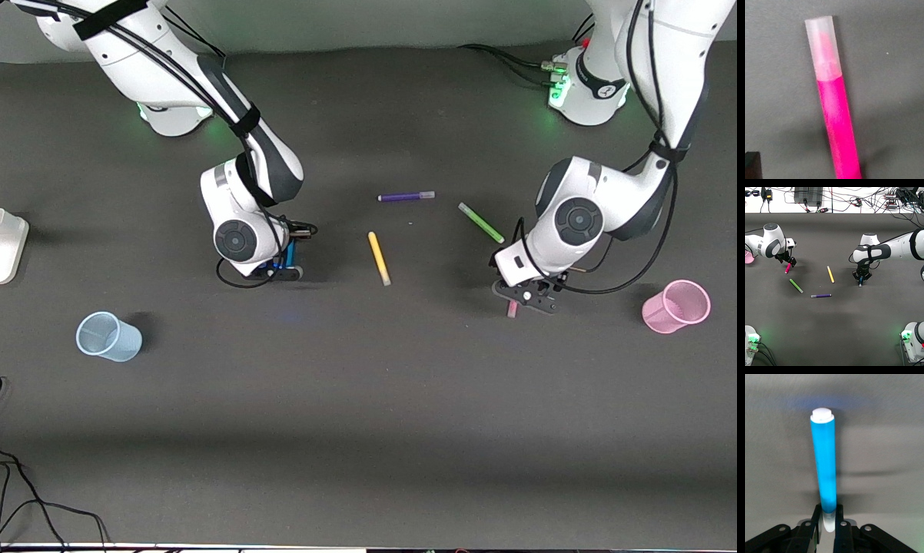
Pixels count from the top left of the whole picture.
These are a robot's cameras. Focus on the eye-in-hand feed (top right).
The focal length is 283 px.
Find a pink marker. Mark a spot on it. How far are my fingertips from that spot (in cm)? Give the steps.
Where the fingertips would meet: pixel (844, 169), depth ≈ 16.4 cm
Pink marker: pixel (834, 125), depth ≈ 17.0 cm
Ahead = object depth - fingertip depth = 17.0 - 16.4 = 0.6 cm
Right of the fingertips ≈ -0.7 cm
Down from the fingertips ≈ -2.5 cm
Total distance = √(ahead² + right² + down²) = √(0.6² + (-0.7)² + (-2.5)²) = 2.7 cm
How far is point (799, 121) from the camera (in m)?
0.180
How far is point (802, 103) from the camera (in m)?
0.177
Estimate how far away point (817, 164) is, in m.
0.187
